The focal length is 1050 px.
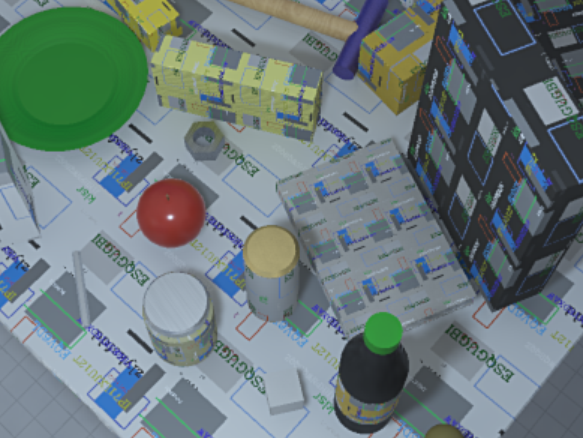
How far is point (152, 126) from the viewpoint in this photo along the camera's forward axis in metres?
1.18

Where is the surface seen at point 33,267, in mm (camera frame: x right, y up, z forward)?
(-273, -52, 1110)

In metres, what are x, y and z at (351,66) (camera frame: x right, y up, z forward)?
(0.067, 0.171, 1.187)

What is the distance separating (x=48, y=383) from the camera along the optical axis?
1694 mm

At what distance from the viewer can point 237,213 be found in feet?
3.73

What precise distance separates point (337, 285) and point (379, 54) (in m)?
0.26

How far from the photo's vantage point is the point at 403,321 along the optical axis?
106.7cm

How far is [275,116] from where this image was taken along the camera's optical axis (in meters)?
1.14

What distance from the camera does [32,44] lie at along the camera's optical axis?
121.5 cm

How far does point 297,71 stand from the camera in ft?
3.62

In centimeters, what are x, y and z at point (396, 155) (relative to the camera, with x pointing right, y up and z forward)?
(11.3, 6.9, 114.4)

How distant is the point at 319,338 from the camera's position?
1.08m

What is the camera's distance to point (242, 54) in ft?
3.65
